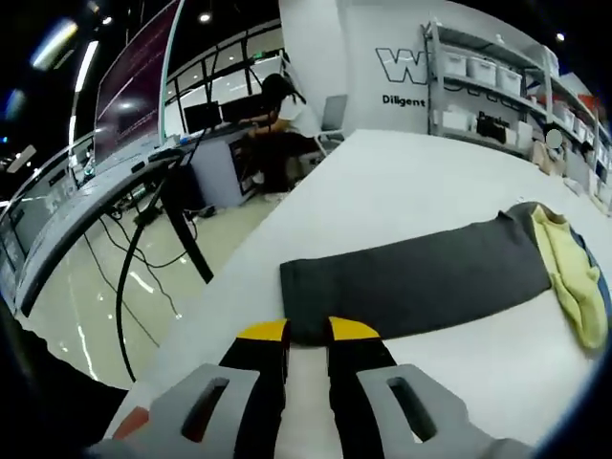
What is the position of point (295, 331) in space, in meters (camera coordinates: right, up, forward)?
(-0.010, -0.071, 0.130)

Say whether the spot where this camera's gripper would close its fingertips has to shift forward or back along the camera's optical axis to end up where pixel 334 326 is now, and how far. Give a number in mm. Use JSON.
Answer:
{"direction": "back", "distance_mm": 31}

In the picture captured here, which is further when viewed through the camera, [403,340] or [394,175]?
[394,175]

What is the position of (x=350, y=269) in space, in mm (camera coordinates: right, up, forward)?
(34, -34, 170)

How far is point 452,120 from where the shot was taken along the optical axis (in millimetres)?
1345

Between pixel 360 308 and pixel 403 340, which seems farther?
pixel 360 308

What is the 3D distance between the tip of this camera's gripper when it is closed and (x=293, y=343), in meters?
0.030

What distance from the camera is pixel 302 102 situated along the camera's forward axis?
147.6cm

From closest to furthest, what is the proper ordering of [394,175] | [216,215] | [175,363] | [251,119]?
[175,363] < [394,175] < [251,119] < [216,215]

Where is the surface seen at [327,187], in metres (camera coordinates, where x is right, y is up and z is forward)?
(0.025, 0.062, 0.298)

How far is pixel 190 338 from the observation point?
12.9 centimetres

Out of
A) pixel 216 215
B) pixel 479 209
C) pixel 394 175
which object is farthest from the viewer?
pixel 216 215

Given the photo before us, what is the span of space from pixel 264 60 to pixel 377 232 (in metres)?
3.437

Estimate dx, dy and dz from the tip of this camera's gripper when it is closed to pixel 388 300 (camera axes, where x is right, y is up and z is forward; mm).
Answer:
(62, -3, 15)

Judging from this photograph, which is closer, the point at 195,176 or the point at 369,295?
the point at 369,295

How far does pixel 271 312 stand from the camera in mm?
147

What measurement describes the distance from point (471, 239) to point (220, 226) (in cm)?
186.8

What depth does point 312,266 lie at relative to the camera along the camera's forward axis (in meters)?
0.178

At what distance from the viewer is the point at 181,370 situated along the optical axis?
0.344 feet

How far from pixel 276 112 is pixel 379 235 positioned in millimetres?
1694

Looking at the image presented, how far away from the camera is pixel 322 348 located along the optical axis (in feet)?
0.391

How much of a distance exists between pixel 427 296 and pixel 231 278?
0.173 meters

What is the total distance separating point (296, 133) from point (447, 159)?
4.883ft

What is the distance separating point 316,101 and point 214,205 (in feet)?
5.298

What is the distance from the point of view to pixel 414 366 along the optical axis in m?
0.054

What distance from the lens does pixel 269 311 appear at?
0.148m

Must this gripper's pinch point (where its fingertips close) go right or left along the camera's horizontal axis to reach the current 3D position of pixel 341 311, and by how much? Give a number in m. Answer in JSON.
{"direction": "right", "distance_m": 0.025}
